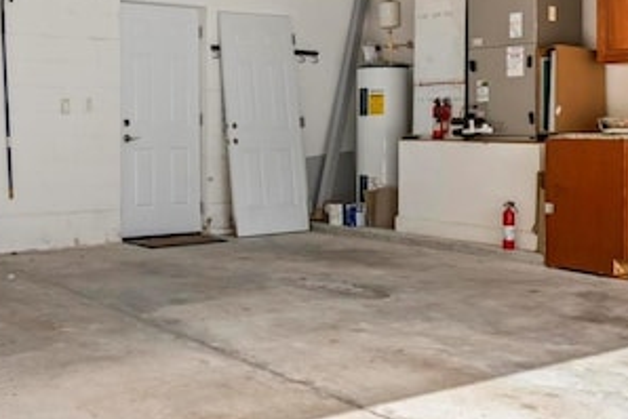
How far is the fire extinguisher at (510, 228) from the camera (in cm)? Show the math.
Edge pixels: (510, 201), (508, 250)
True span ≈ 41.4 cm
Span in the image = sqrt((510 - 508)^2 + (250 - 201)^2) = 49 px
Focal length ≈ 860 px
Depth = focal length * true span / span in the image = 860 * 41.4 / 49 = 726.6 cm
